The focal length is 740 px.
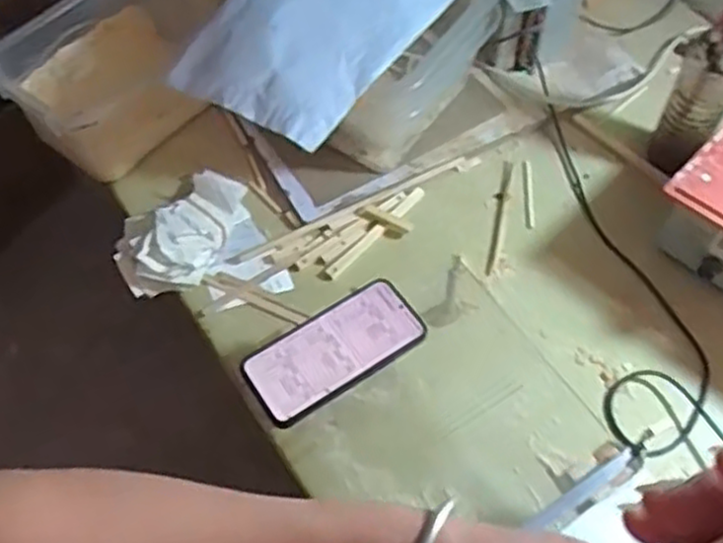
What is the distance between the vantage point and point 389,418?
0.77 metres

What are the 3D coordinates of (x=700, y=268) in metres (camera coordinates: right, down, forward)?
(0.360, -0.004, 0.782)

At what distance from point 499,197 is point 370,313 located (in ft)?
0.91

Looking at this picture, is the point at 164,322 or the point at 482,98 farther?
the point at 164,322

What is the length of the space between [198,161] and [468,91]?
14.97 inches

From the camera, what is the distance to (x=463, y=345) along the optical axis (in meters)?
0.80

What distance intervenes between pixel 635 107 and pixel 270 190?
47.3cm

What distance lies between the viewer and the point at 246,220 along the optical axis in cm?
89.7

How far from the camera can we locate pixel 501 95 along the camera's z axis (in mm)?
966

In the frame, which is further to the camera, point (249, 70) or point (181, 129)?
point (181, 129)

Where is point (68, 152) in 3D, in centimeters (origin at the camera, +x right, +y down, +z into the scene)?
(-36.8, -14.9, 92.6)

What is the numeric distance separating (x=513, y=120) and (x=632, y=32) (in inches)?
9.53

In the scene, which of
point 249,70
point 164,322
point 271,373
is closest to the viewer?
point 271,373

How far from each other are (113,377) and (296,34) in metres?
1.17

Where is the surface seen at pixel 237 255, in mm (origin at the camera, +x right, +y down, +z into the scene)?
(-147, -19, 875)

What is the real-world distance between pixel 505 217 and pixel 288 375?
34.8 centimetres

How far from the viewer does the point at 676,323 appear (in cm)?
78.6

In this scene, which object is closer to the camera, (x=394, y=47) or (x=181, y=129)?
(x=394, y=47)

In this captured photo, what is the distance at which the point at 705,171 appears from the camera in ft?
2.39

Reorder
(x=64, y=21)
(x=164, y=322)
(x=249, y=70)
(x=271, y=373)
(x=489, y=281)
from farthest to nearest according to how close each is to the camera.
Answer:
(x=164, y=322) > (x=64, y=21) > (x=489, y=281) > (x=249, y=70) > (x=271, y=373)

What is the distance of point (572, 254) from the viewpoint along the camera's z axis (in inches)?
33.45

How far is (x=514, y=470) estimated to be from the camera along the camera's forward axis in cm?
73.8

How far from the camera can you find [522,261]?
854mm
